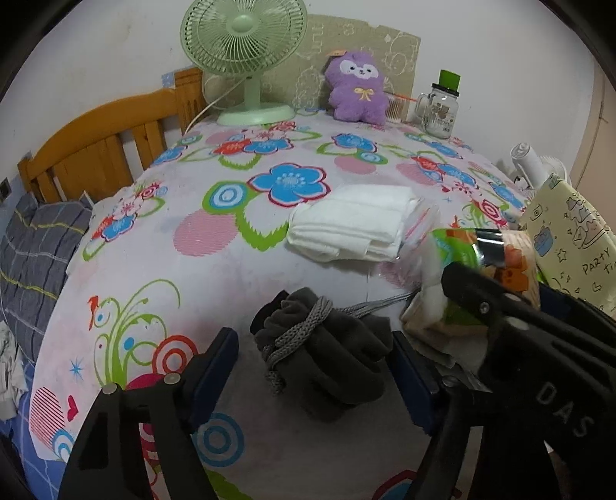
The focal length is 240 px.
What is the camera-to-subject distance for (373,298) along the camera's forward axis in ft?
0.475

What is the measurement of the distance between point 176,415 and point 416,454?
10.9cm

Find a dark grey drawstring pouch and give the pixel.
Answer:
(327, 354)

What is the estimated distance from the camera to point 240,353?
0.380 feet

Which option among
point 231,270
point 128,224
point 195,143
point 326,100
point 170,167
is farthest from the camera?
point 326,100

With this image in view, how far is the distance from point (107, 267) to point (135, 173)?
2.129 ft

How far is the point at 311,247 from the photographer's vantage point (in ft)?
0.480

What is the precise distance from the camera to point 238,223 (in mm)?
185

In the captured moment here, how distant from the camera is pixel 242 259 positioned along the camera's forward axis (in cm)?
15.9

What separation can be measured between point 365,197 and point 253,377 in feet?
0.425

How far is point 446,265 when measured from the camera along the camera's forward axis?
10.9 cm

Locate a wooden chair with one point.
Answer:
[104,146]

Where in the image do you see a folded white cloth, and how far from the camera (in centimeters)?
(354,227), 13.1 centimeters

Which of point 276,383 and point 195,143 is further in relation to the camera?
point 195,143

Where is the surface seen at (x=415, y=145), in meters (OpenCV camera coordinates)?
(0.196, -0.231, 0.371)

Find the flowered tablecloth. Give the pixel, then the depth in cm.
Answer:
[200,269], 15.1 cm

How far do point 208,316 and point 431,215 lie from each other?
0.600 feet

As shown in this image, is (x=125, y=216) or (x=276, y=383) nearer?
(x=276, y=383)

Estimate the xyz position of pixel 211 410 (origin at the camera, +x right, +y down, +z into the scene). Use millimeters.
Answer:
(-38, 54, 72)

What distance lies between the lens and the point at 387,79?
458mm

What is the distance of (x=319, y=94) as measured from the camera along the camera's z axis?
49.3cm
